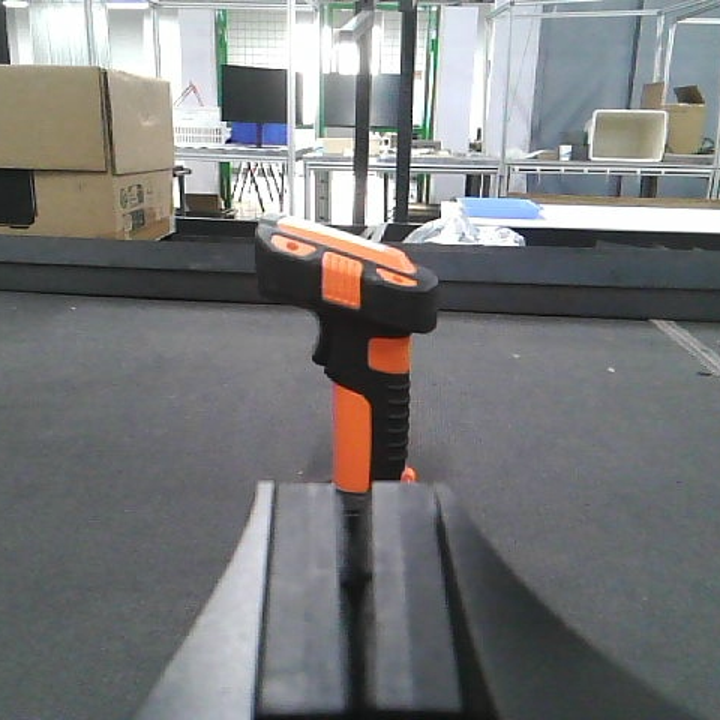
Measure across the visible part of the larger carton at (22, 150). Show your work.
Physical span ≈ 22.3 cm
Opposite edges: (22, 233), (24, 67)
Span in pixels = √((24 − 22)² + (233 − 67)²) = 166 px
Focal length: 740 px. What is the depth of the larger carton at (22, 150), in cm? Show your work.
Distance = focal length × physical span ÷ span in pixels = 740 × 22.3 ÷ 166 = 99.4 cm
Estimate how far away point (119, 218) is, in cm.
104.7
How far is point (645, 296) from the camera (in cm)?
93.5
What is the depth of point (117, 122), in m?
1.011
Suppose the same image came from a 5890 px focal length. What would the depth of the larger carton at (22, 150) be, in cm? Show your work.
Distance = focal length × physical span ÷ span in pixels = 5890 × 22.3 ÷ 166 = 791.2 cm
